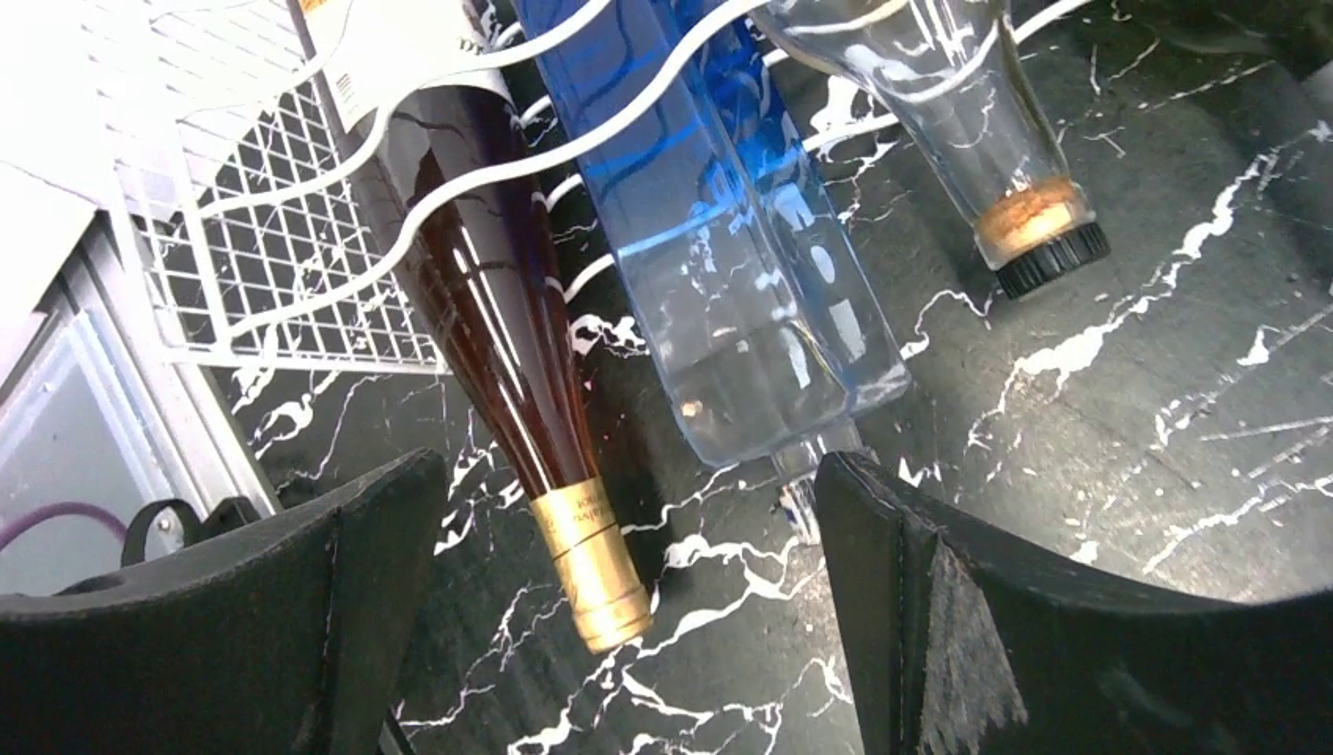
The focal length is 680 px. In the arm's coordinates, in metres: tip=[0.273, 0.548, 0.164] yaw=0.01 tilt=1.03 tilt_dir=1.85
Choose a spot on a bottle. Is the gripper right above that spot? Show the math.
Bottle: at (473, 274)
Going straight down, the gripper lands at: (736, 459)
Gap right in the image ≈ -0.104 m
Gap up in the image ≈ 0.071 m
Image right, in the arm's axes = (cos(yaw), sin(yaw)) = (cos(0.01), sin(0.01)) = (1.000, 0.010)
Image up, in the arm's axes = (-sin(yaw), cos(yaw)) = (-0.010, 1.000)
Move = gap right × image right + gap up × image up = -0.104 × (1.000, 0.010) + 0.071 × (-0.010, 1.000) = (-0.105, 0.070) m
New position = tip + move = (0.273, 0.548) + (-0.105, 0.070) = (0.168, 0.618) m
Distance to move = √((-0.105)² + 0.070²) = 0.126 m
Lined up (within 0.02 m)? 0.126 ≥ 0.02, so no
